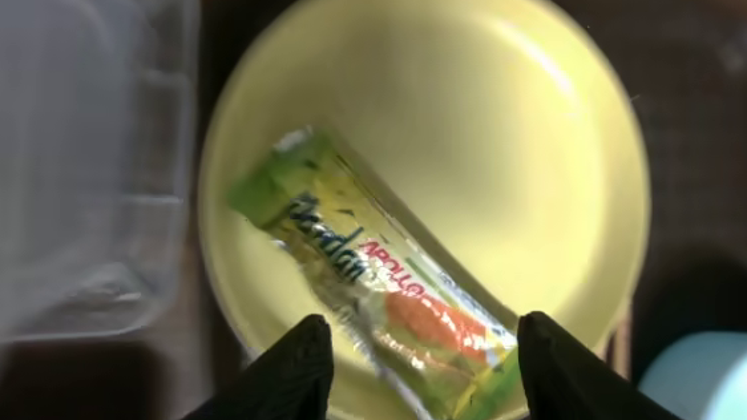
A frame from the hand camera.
Considering only the image's vertical axis, to reach the yellow plate at (460, 81), which way does the green snack wrapper need to move? -> Up.
Along the horizontal axis, is the yellow plate at (460, 81) left of the end effector? Reply YES or NO. -> NO.
